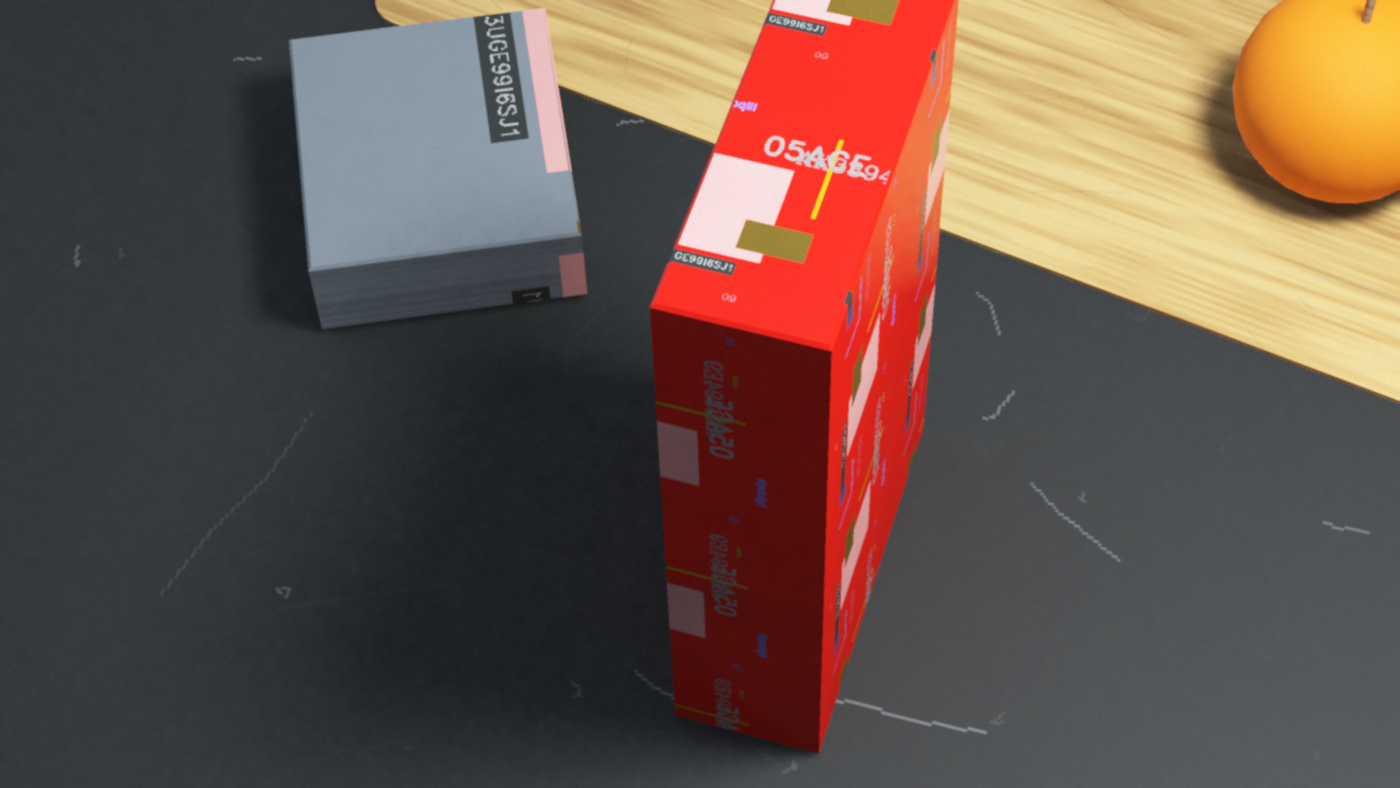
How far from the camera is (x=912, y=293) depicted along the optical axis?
1.998 feet

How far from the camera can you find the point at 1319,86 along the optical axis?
2.287 feet

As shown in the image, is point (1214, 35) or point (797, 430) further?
point (1214, 35)

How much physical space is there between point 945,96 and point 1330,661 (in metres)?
0.181

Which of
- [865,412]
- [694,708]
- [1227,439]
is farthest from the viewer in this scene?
[1227,439]

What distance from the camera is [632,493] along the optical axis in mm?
690

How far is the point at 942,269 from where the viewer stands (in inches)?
28.69

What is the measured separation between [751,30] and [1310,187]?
0.549ft

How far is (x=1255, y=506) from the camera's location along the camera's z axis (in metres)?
0.684

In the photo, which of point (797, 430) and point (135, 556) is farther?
point (135, 556)

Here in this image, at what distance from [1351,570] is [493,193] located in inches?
9.47

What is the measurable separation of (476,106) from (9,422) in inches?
5.87

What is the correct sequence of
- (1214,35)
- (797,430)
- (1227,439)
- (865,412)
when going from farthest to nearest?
(1214,35), (1227,439), (865,412), (797,430)

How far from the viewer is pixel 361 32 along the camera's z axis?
744 millimetres

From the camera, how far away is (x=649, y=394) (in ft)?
2.321

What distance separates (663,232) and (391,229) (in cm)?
7.8

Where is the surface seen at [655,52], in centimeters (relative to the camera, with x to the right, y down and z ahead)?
(-1.3, -9.8, 77.4)

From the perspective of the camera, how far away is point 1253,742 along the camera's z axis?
0.646 meters

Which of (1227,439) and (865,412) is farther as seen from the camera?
(1227,439)

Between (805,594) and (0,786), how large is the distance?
206 millimetres

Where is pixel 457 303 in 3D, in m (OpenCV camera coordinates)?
(-0.065, -0.024, 0.719)

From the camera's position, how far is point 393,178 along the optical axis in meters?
0.714

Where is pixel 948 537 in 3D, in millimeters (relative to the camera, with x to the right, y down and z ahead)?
(63, 36, 681)
